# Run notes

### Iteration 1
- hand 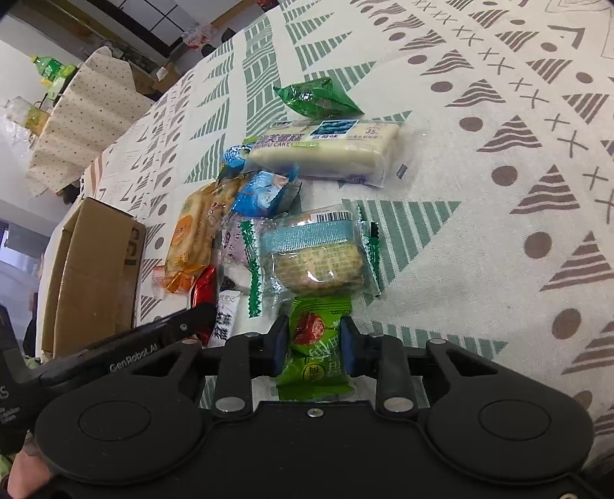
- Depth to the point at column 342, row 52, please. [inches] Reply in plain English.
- Looks like 9.8 inches.
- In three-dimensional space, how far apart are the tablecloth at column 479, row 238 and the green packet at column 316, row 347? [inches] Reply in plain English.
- About 4.1 inches.

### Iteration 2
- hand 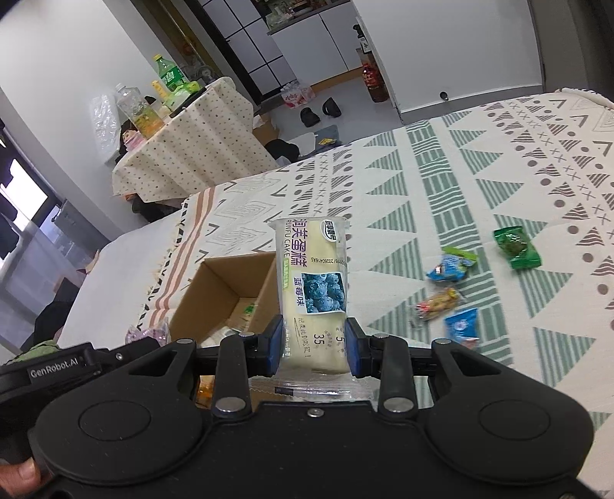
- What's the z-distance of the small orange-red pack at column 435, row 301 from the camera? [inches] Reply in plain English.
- Maybe 11.4 inches.
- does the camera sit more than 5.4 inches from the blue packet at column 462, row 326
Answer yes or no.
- yes
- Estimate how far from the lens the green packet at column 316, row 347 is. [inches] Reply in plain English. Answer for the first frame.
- I'd say 4.9 inches.
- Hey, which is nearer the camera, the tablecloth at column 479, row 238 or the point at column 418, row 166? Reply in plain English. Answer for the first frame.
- Pretty sure it's the tablecloth at column 479, row 238.
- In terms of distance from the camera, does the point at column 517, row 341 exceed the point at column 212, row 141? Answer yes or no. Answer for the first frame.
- no
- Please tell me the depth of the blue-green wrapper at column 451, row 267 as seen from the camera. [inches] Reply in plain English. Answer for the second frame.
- The camera is 11.7 inches from the blue-green wrapper at column 451, row 267.
